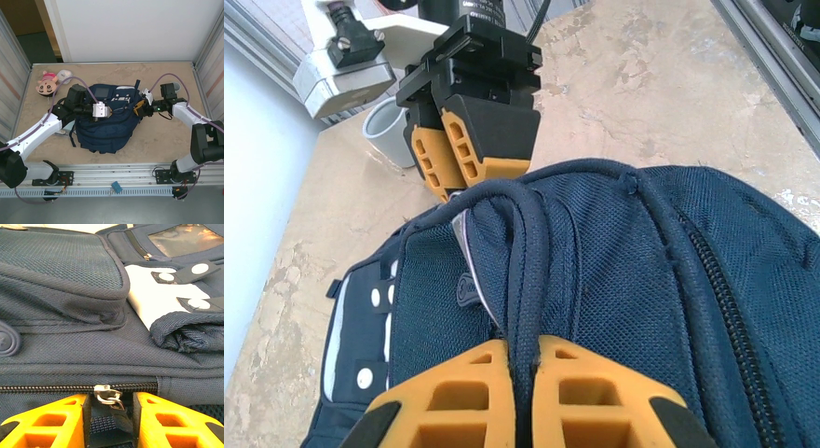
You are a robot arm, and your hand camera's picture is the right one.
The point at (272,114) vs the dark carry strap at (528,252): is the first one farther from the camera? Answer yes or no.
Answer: yes
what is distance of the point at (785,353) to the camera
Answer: 9.7 cm
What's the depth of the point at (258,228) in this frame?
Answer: 62.3 cm
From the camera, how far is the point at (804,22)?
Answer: 34.3 cm
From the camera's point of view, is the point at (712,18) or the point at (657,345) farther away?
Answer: the point at (712,18)
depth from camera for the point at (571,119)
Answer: 43.8 cm
